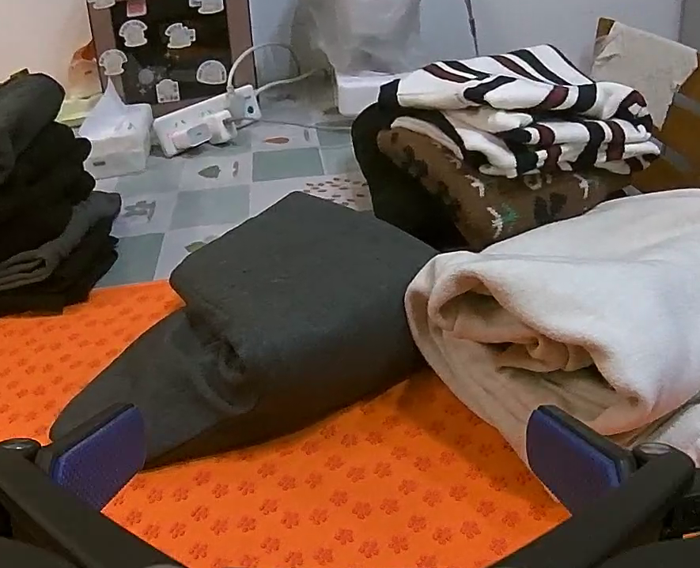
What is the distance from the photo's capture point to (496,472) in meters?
0.374

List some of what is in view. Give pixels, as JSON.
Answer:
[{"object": "water dispenser", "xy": [165, 6]}]

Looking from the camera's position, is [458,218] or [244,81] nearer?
[458,218]

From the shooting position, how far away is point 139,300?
54.8 cm

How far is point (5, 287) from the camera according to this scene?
0.508 meters

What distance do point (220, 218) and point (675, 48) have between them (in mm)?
947

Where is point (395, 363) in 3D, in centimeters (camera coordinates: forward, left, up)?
(42.9, -3.3, -5.8)

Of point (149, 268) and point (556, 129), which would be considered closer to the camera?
point (556, 129)

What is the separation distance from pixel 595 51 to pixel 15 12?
1255mm

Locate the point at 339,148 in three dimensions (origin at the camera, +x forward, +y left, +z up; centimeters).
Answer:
(83.4, 1.5, 19.5)

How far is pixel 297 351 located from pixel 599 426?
184mm

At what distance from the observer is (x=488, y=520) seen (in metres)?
0.344

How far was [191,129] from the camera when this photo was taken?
2.672 ft

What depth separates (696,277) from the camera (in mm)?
340

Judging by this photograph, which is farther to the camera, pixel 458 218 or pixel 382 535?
pixel 458 218

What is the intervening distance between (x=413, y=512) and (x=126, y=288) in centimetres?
36.6

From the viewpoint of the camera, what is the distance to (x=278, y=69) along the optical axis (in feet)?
3.554

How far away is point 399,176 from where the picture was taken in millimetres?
599
